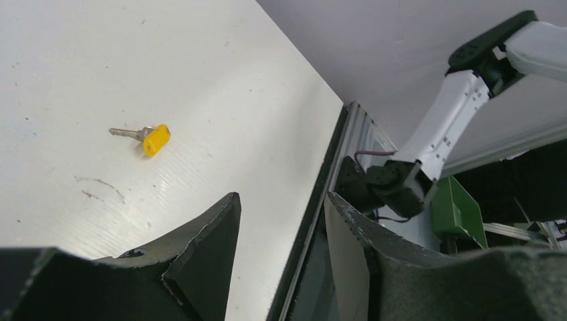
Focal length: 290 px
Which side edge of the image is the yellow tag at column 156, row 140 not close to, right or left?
right
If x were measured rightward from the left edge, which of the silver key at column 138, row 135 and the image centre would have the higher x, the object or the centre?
the centre
